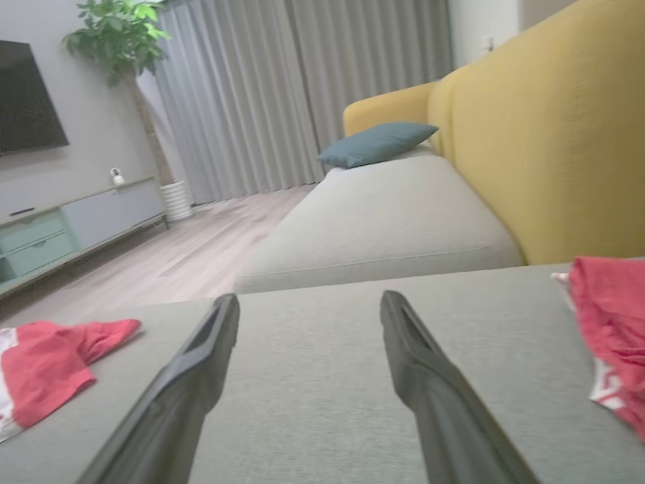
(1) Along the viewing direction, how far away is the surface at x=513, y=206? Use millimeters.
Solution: The camera is 677 mm from the surface at x=513, y=206.
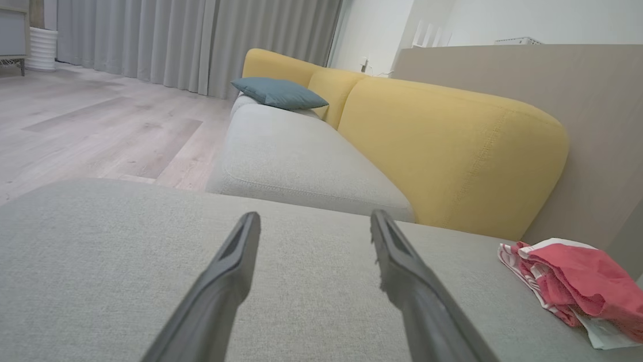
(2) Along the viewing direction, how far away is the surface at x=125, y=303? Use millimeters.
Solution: The camera is 228 mm from the surface at x=125, y=303.
